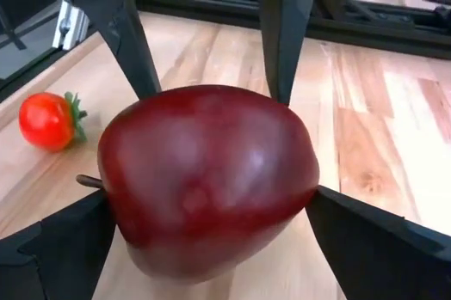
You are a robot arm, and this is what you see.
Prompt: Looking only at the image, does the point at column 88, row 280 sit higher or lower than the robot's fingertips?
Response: In the image, the point at column 88, row 280 appears lower than the robot's fingertips.

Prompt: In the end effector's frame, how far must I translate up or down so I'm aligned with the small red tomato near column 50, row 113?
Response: You'd move 23 mm up.

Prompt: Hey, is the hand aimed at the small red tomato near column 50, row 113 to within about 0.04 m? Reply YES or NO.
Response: NO

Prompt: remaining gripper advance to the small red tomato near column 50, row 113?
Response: 54 mm.

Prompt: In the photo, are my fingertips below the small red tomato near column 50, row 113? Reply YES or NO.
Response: YES.

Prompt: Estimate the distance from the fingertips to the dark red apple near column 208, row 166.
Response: Looks like 34 mm.

